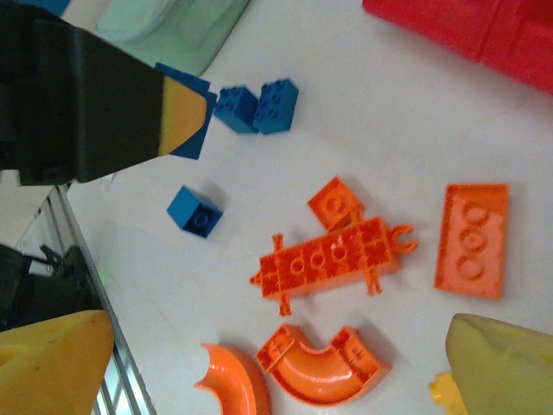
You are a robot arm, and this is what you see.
the orange plate at (x=471, y=252) tip-to-tip length: 63 millimetres
measured depth of the orange plate at (x=471, y=252): 188 millimetres
